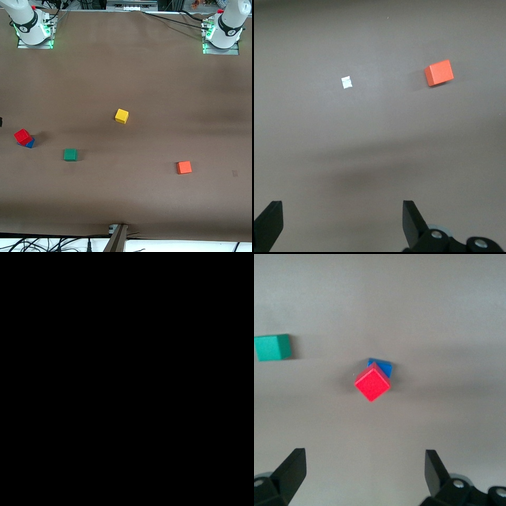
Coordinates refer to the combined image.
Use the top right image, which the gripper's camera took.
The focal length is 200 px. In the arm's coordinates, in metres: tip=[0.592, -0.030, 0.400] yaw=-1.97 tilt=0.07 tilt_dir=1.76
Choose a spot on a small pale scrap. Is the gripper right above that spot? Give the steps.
Small pale scrap: pixel (346, 83)
Where the gripper would land: (361, 131)
Offset right in the picture ≈ -0.038 m
Offset up in the picture ≈ 0.134 m
Picture right, in the arm's axes = (cos(yaw), sin(yaw)) = (cos(-1.97), sin(-1.97)) = (-0.389, -0.921)
Picture up, in the arm's axes = (-sin(yaw), cos(yaw)) = (0.921, -0.389)
Move = offset right × picture right + offset up × picture up = -0.038 × (-0.389, -0.921) + 0.134 × (0.921, -0.389) = (0.138, -0.017) m
New position = tip + move = (0.592, -0.030) + (0.138, -0.017) = (0.730, -0.047) m
Length of the move = √(0.138² + (-0.017)²) = 0.139 m
Lined up (within 0.02 m)? 0.139 ≥ 0.02, so no
